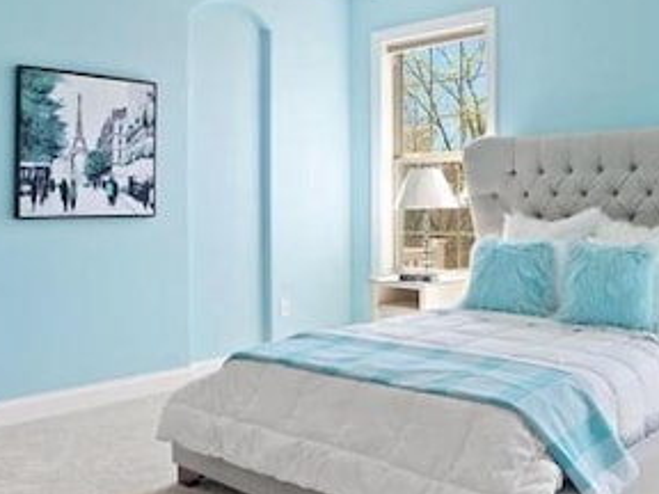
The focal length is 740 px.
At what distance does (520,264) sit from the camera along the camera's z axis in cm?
375

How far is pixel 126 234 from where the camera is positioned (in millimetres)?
4693

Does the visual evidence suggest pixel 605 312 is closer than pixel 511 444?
No

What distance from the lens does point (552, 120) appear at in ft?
15.1

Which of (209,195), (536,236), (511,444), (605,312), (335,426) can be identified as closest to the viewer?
(511,444)

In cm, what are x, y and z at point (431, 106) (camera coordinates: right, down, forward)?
(78, -106, 552)

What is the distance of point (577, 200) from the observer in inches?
169

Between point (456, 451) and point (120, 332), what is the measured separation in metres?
2.97

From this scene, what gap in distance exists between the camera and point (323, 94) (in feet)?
18.9

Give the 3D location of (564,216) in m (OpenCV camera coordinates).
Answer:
(1.41, -0.19, 4.33)

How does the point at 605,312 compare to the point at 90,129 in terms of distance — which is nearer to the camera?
the point at 605,312

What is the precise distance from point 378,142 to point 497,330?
8.90 feet

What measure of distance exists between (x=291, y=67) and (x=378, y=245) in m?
1.50

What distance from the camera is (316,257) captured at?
576 cm

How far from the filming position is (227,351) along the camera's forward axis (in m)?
5.34

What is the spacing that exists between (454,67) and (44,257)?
9.88 feet

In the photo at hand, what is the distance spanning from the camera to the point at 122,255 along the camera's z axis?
15.3 ft

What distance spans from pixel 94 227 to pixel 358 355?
2.31 m

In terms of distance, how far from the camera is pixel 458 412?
7.38 ft

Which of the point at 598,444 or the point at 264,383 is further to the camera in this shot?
the point at 264,383

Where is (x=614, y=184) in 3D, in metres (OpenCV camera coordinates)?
(1.65, -0.36, 4.13)

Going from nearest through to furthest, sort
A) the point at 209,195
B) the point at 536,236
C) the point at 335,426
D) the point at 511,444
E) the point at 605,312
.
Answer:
1. the point at 511,444
2. the point at 335,426
3. the point at 605,312
4. the point at 536,236
5. the point at 209,195

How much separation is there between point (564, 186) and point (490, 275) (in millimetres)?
933
